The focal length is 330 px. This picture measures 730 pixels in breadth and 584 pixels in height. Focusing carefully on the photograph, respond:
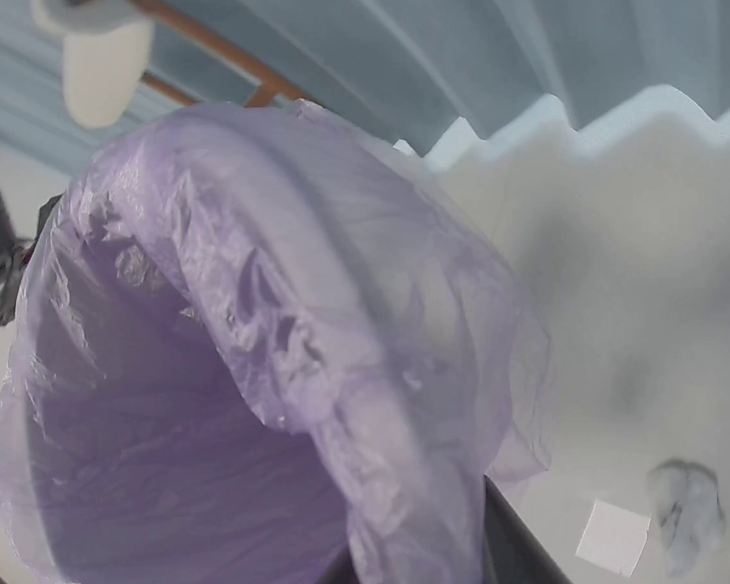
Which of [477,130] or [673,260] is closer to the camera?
[673,260]

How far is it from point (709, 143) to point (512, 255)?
1.182 feet

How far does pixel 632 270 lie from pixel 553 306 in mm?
123

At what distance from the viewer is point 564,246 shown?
441 millimetres

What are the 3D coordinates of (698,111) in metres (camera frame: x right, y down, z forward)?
(0.482, -0.294, 0.307)

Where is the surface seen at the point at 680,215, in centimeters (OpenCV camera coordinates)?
(41.2, -11.4, 31.2)

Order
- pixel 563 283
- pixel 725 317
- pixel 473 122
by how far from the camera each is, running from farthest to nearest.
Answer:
1. pixel 473 122
2. pixel 563 283
3. pixel 725 317

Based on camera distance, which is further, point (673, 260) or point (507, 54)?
point (507, 54)

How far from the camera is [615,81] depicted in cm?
36.0

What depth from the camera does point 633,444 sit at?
0.280m

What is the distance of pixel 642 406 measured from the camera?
0.288m

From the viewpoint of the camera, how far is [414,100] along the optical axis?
0.623 m

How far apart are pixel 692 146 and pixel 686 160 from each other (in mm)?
28

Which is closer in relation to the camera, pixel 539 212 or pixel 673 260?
pixel 673 260

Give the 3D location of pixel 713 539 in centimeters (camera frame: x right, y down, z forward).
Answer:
(34.8, 26.4, 16.4)

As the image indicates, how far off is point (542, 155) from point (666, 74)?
0.841 feet

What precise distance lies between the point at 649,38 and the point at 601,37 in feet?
0.266

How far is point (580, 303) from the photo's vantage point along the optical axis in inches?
15.49

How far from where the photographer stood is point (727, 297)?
24.3 centimetres

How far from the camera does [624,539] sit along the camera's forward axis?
0.244 m

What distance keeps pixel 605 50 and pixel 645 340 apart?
15.97 inches

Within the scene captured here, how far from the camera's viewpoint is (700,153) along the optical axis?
0.299 meters

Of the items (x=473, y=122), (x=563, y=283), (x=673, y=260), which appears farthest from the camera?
(x=473, y=122)
